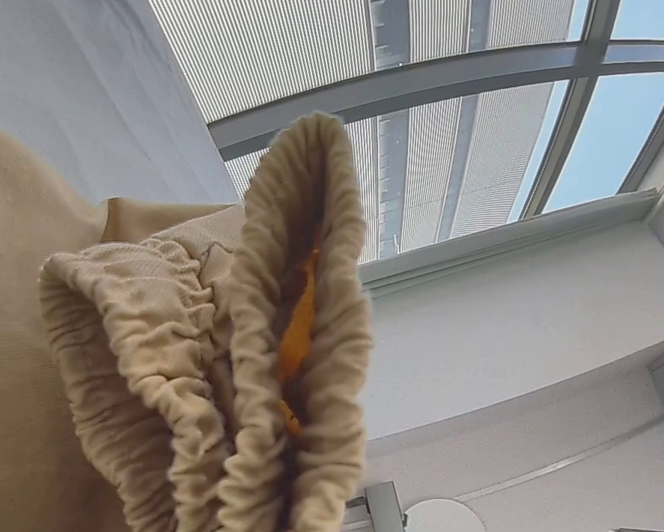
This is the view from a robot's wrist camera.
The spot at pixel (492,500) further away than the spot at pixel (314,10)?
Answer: yes
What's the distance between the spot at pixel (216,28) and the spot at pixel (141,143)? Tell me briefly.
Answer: My estimate is 854 millimeters.
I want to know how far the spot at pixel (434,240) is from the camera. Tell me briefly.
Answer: Depth: 2220 millimeters.
